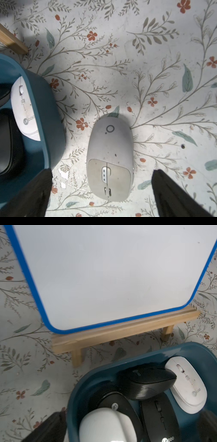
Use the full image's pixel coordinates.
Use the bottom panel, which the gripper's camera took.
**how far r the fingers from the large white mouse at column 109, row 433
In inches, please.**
4.1

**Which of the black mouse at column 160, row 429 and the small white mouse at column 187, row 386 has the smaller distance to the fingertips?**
black mouse

